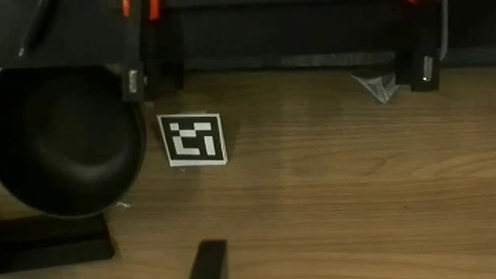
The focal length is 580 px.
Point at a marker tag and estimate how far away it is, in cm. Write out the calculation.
Pixel: (194, 139)
Endpoints: (162, 141), (224, 138)
Span in the image = √((224 - 162)² + (141 - 138)²) = 62 px
Real span ≈ 6.9 cm
Distance = focal length · real span / span in the image = 580 · 6.9 / 62 = 64.5 cm
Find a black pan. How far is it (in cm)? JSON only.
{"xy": [60, 146], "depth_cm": 65.1}
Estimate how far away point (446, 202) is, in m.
0.633
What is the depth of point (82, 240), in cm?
67.6
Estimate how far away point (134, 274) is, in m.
0.705
